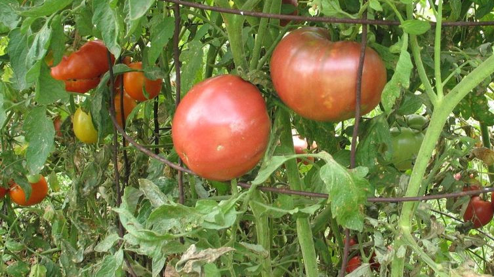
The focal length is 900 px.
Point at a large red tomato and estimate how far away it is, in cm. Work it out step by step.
Pixel: (325, 75)
Endpoints: (271, 58), (381, 92)
Size in pixels = √((381 − 271)² + (92 − 58)²) = 115 px
Real size ≈ 10.6 cm
Depth = focal length × real size / size in pixels = 900 × 10.6 / 115 = 83.0 cm
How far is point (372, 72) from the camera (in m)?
0.824
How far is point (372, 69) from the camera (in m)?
0.824
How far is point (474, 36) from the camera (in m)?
1.069
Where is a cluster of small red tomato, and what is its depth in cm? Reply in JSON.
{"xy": [492, 206], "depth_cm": 121.4}
